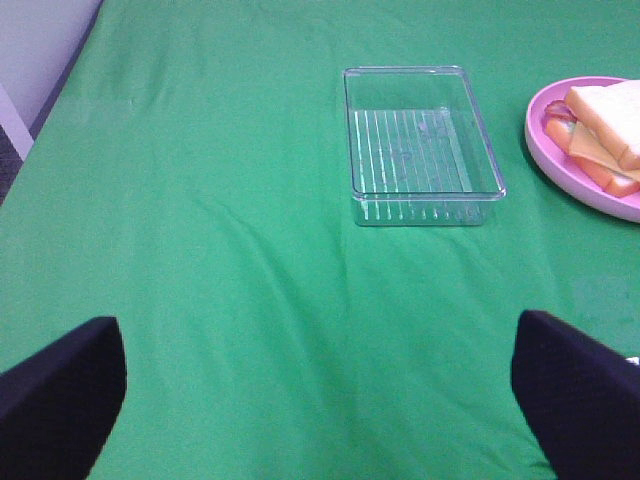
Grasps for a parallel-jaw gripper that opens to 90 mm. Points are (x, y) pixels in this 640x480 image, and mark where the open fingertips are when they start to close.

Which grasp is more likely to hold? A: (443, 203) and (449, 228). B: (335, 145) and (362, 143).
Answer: B

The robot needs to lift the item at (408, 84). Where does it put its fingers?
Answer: [[450, 153], [503, 152]]

